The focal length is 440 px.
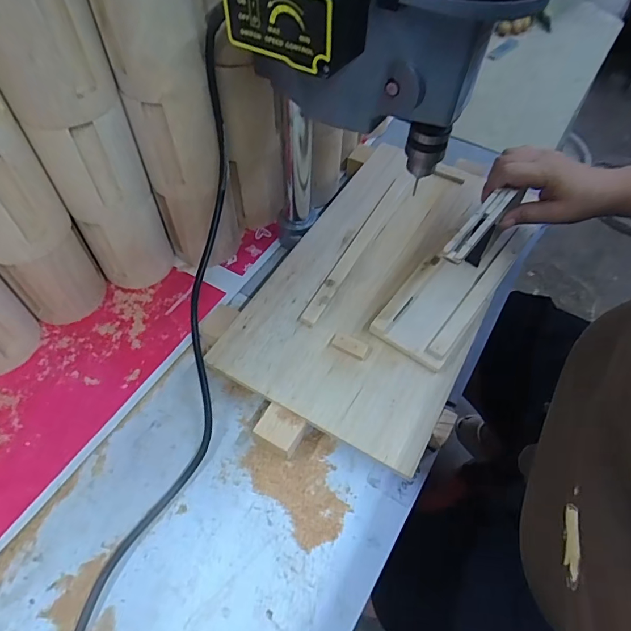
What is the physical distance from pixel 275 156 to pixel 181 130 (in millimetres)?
126

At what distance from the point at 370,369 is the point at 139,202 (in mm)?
271

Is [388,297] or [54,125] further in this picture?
[388,297]

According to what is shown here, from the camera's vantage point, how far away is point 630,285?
1493 mm

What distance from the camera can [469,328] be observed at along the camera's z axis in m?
0.430

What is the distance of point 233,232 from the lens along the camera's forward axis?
1.680ft

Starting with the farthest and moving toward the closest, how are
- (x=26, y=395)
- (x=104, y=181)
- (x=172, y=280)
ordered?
1. (x=172, y=280)
2. (x=26, y=395)
3. (x=104, y=181)

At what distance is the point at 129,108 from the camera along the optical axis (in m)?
0.359

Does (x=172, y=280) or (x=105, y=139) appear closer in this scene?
(x=105, y=139)

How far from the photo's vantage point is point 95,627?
32.0cm

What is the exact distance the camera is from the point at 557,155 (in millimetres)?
420

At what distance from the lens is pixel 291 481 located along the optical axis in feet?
1.252

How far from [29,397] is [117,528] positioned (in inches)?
6.11

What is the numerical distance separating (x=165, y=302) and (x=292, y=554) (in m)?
0.284

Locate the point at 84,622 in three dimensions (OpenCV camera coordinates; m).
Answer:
(-0.168, 0.223, 0.323)

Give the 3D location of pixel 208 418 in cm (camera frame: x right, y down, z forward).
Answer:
(-9.9, 9.5, 41.0)

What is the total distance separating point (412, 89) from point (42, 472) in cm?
42.4

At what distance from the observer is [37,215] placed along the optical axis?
362 millimetres

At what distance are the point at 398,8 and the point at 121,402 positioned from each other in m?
0.385

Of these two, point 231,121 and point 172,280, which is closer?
point 231,121

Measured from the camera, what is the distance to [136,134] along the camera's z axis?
0.380 meters

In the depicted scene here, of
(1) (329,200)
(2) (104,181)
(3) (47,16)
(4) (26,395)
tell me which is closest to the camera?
(3) (47,16)

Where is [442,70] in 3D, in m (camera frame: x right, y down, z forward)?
(0.088, -0.170, 0.308)
